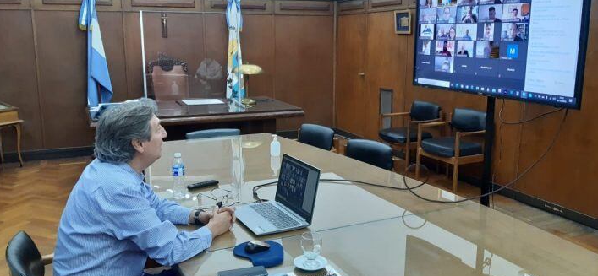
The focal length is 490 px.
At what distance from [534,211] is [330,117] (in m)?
3.67

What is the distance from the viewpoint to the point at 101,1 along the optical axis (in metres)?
5.79

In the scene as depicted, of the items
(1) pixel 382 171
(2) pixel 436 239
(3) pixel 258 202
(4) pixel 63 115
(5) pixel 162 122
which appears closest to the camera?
(2) pixel 436 239

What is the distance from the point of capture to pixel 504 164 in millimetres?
4497

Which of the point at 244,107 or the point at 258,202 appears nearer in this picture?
the point at 258,202

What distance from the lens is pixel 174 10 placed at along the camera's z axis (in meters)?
6.14

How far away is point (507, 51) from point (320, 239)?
1453 mm

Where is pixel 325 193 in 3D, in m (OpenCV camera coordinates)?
(0.13, 0.27, 2.41)

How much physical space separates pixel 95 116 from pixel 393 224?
3080 mm

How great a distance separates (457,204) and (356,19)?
468 centimetres

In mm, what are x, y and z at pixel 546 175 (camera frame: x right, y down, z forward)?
(2033, 305, 4075)

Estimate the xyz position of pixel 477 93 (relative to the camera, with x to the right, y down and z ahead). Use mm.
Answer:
(959, -241, 2658)

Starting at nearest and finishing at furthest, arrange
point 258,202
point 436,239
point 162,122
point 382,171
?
point 436,239 < point 258,202 < point 382,171 < point 162,122

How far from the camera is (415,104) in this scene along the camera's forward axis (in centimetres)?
531

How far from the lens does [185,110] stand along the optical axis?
4474 mm

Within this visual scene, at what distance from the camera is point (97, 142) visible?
1.76 m

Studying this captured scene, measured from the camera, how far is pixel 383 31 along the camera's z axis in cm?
597

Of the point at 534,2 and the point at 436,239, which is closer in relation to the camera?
the point at 436,239

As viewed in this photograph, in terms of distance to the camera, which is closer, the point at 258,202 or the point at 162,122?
the point at 258,202

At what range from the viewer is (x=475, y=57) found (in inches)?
105

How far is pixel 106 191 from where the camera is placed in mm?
1620

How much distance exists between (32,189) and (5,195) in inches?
9.5

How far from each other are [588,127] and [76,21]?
5.37m
